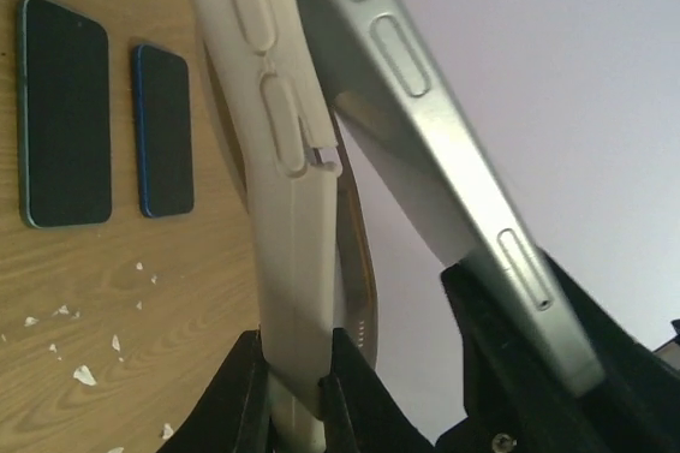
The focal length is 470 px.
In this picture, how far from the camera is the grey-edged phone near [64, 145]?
309 millimetres
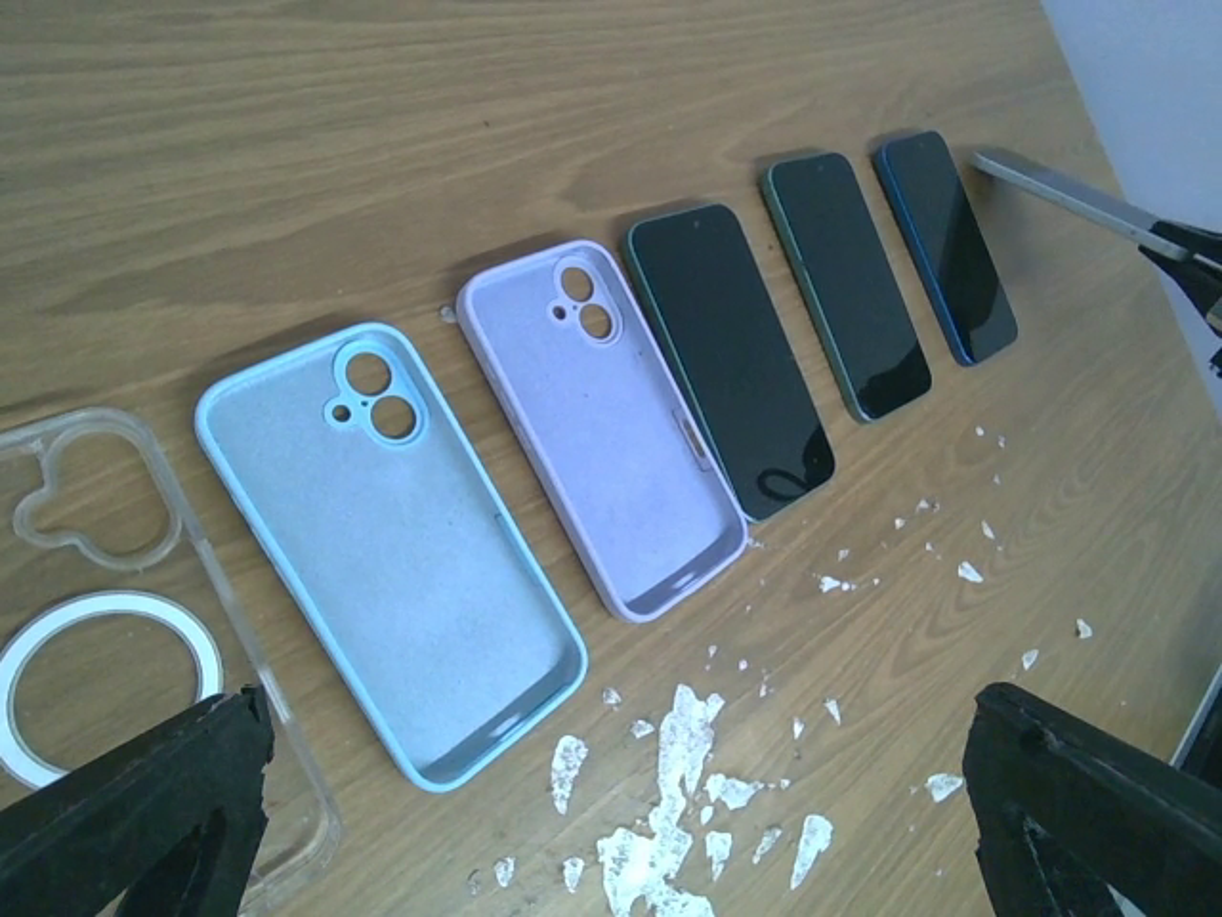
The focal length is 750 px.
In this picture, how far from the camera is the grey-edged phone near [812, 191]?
402 millimetres
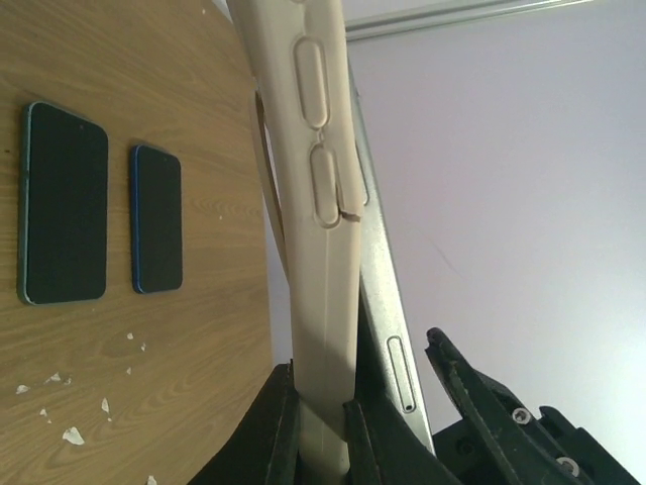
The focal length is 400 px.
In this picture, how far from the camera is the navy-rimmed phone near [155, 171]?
403 millimetres
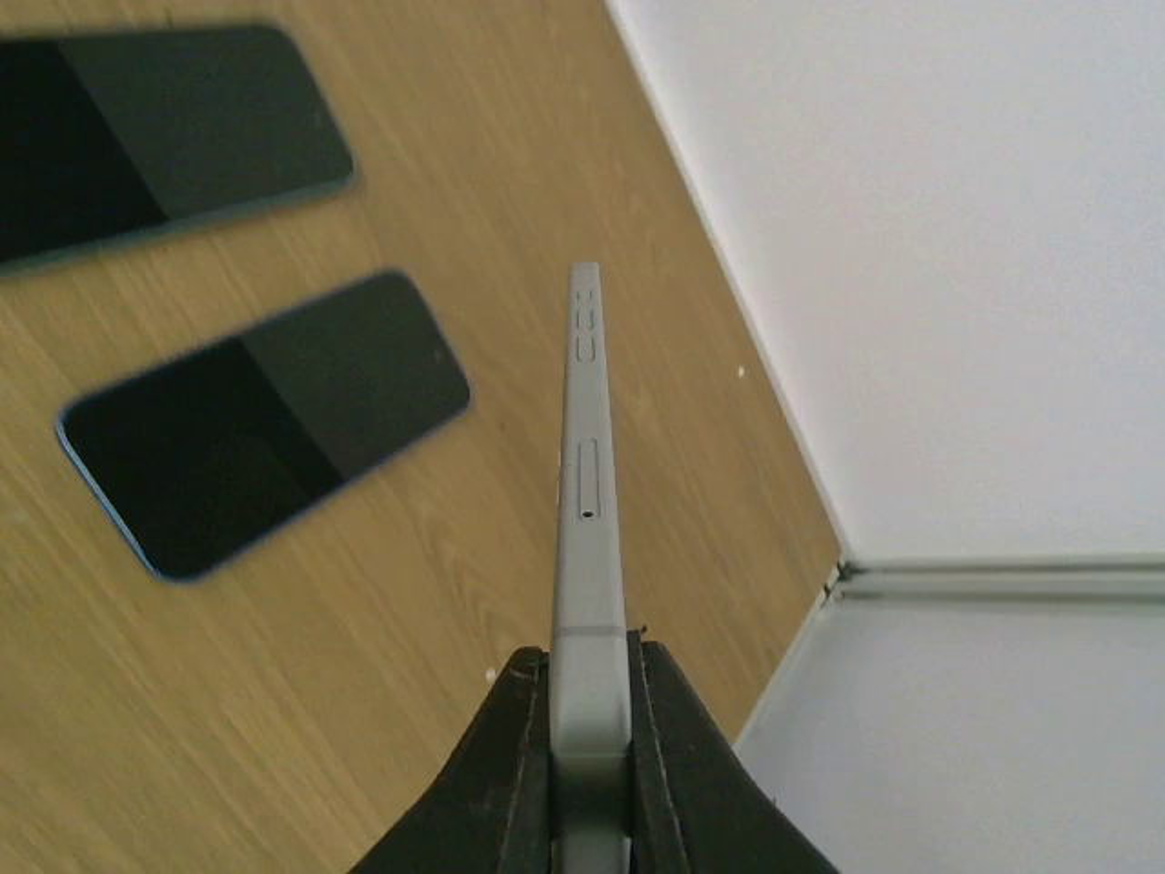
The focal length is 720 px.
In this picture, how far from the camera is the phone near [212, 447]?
250 millimetres
